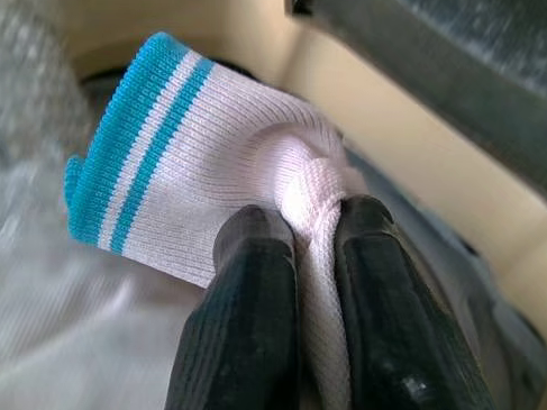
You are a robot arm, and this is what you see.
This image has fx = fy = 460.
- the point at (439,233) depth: 41.0 cm
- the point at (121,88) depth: 9.0 cm
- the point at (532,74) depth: 32.3 cm
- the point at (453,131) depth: 36.3 cm
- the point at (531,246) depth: 34.5 cm
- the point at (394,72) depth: 38.0 cm
